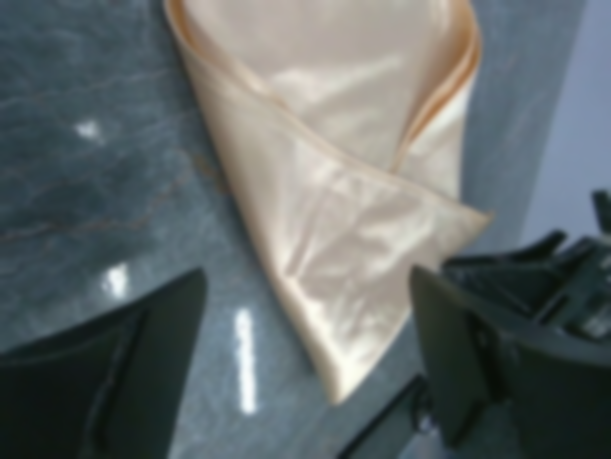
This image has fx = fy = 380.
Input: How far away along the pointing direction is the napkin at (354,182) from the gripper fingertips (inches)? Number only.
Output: 4.0
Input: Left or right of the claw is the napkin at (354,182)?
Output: right
